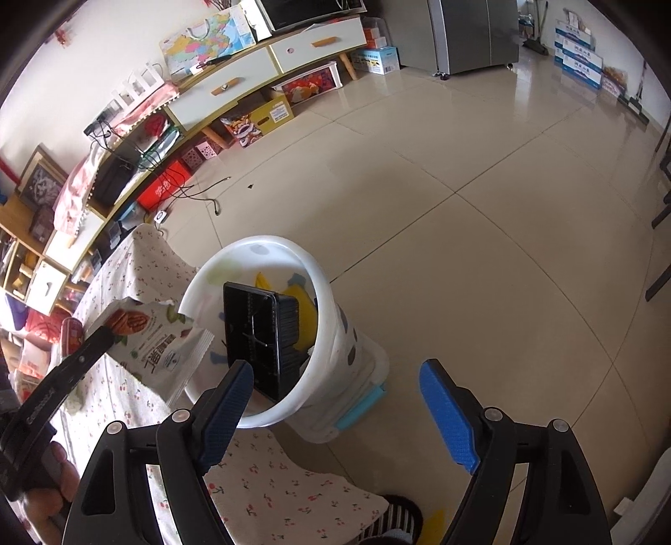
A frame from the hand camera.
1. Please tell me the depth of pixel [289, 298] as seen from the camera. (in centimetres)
23.2 cm
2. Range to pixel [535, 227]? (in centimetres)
48.6 cm
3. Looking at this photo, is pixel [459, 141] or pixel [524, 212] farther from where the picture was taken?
pixel [459, 141]
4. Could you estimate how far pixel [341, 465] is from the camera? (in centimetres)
41.2 cm
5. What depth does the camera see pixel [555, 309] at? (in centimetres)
40.8 cm
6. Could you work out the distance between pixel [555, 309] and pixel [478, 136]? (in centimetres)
60.9 cm
